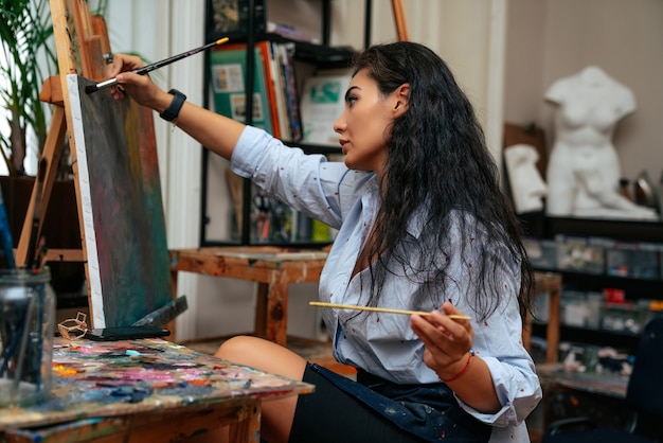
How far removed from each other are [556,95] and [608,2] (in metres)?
0.74

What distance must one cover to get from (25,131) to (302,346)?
1.02 meters

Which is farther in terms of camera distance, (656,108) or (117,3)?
(656,108)

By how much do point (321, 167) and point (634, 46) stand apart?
2.90 m

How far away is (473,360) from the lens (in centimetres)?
120

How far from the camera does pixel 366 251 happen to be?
1.48m

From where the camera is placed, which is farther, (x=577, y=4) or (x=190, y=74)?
(x=577, y=4)

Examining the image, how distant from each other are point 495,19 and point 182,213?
1.86m

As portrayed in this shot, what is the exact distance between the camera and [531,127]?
4.15m

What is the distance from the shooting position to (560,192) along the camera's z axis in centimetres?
379

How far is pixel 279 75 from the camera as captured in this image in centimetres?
261

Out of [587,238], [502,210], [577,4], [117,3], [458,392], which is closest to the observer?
[458,392]

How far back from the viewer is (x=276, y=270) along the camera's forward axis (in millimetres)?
2090

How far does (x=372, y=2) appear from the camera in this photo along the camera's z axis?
10.4ft

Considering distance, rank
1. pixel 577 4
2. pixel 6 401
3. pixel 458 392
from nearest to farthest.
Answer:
pixel 6 401
pixel 458 392
pixel 577 4

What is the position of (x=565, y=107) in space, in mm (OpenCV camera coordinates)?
(1063, -518, 3756)

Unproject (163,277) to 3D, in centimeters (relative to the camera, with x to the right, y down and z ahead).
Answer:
(-37, 12, 182)

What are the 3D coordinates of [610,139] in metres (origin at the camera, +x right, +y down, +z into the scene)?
(1.30, -0.38, 3.85)

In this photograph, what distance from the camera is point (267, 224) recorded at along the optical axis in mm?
2771

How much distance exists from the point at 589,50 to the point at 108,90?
10.7ft

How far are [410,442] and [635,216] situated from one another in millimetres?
2647

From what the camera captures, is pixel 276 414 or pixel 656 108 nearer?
pixel 276 414

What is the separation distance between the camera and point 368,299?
55.8 inches
